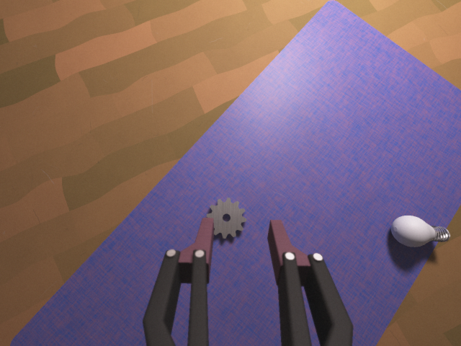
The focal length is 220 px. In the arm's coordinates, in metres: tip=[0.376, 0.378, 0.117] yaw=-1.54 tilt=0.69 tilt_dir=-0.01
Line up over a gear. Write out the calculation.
Gear: at (233, 219)
Spot straight below the gripper: (233, 222)
Gap right in the picture ≈ 0.001 m
Gap up in the picture ≈ 0.003 m
Picture right, in the arm's axes = (cos(yaw), sin(yaw)) = (cos(-1.54), sin(-1.54)) = (0.031, -1.000)
Picture up, in the arm's axes = (-sin(yaw), cos(yaw)) = (1.000, 0.031)
Move = gap right · picture right + gap up · picture up = 0.001 · (0.031, -1.000) + 0.003 · (1.000, 0.031) = (0.003, -0.001) m
New position = tip + move = (0.376, 0.378) + (0.003, -0.001) = (0.379, 0.377) m
Distance to move = √(0.003² + (-0.001)²) = 0.003 m
Lined up before moving (within 0.02 m)? 0.003 < 0.02, so yes
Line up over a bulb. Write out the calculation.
Bulb: at (417, 231)
Spot straight below the gripper: (233, 222)
Gap right in the picture ≈ 0.190 m
Gap up in the picture ≈ -0.004 m
Picture right, in the arm's axes = (cos(yaw), sin(yaw)) = (cos(-1.54), sin(-1.54)) = (0.031, -1.000)
Picture up, in the arm's axes = (-sin(yaw), cos(yaw)) = (1.000, 0.031)
Move = gap right · picture right + gap up · picture up = 0.190 · (0.031, -1.000) + (-0.004) · (1.000, 0.031) = (0.002, -0.190) m
New position = tip + move = (0.376, 0.378) + (0.002, -0.190) = (0.378, 0.188) m
Distance to move = √(0.002² + (-0.190)²) = 0.190 m
Lined up before moving (within 0.02 m)? 0.190 ≥ 0.02, so no
